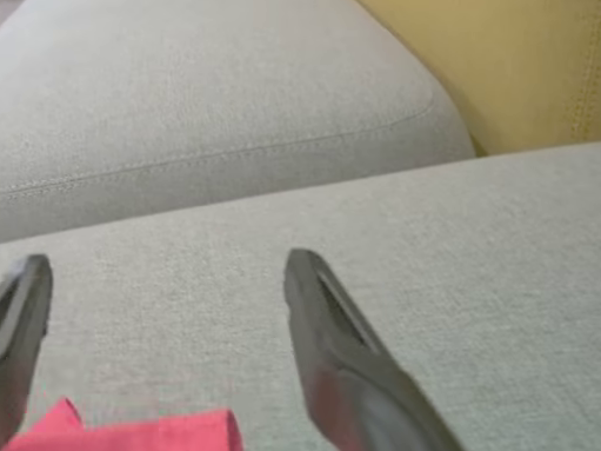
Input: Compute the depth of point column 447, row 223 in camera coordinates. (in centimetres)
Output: 29.2 cm
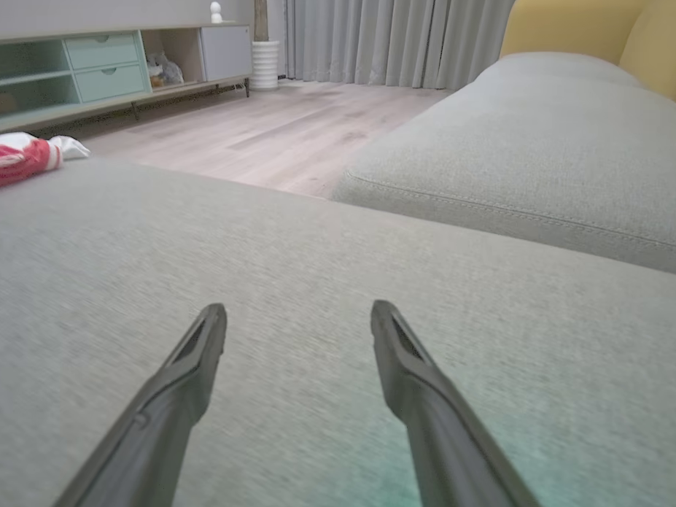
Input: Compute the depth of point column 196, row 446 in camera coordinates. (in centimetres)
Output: 10.4 cm
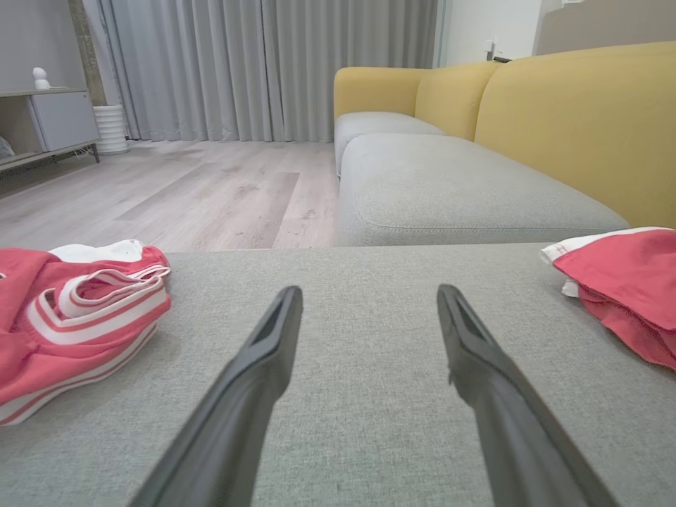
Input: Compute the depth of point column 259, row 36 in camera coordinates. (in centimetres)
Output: 320.3 cm
